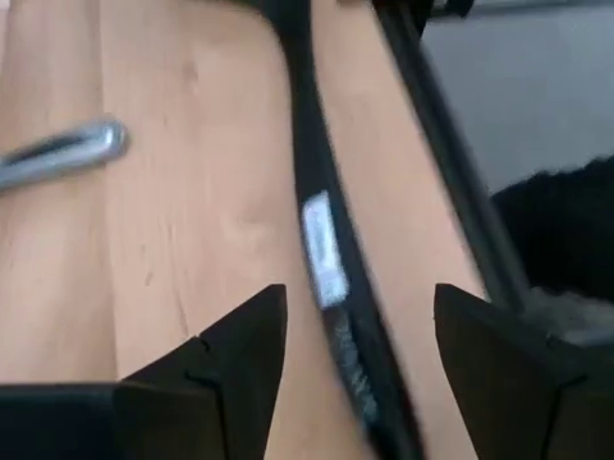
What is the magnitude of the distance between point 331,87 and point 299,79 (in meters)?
0.02

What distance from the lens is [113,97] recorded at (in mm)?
209

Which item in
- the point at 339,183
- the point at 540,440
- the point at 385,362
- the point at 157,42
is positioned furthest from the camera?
the point at 157,42

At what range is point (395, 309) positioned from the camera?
17.4cm

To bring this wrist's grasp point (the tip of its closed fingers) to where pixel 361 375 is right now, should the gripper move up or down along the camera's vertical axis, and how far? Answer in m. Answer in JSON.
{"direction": "down", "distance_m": 0.028}

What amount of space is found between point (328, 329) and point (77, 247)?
112 millimetres

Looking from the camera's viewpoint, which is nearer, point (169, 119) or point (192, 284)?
point (192, 284)

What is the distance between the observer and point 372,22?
242mm

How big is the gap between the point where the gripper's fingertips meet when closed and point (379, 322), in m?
0.03

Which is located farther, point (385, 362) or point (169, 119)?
point (169, 119)

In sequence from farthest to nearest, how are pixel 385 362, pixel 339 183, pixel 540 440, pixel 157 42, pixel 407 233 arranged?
1. pixel 157 42
2. pixel 407 233
3. pixel 339 183
4. pixel 385 362
5. pixel 540 440

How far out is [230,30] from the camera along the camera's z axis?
9.16 inches

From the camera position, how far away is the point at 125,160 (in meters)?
0.20

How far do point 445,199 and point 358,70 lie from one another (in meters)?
0.09

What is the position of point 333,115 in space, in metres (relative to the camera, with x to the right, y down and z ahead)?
(0.014, -0.059, 0.213)

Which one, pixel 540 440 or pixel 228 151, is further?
pixel 228 151

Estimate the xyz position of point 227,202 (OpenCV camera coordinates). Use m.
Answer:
(-0.036, -0.012, 0.190)

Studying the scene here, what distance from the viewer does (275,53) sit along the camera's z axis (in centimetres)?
22.8

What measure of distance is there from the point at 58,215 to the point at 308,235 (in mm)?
112

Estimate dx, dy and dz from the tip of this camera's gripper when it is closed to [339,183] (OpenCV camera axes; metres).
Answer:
(-0.002, -0.039, 0.056)

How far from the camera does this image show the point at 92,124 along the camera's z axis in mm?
200

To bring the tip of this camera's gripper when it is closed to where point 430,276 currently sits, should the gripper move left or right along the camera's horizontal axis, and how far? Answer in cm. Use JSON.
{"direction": "right", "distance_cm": 4.0}

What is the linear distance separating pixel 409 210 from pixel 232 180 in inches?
3.31

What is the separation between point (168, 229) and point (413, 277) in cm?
10.9

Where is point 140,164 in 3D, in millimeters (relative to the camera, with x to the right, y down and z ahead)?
(-77, -30, 195)

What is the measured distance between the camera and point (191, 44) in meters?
0.23

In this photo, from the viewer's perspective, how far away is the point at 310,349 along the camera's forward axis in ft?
0.54
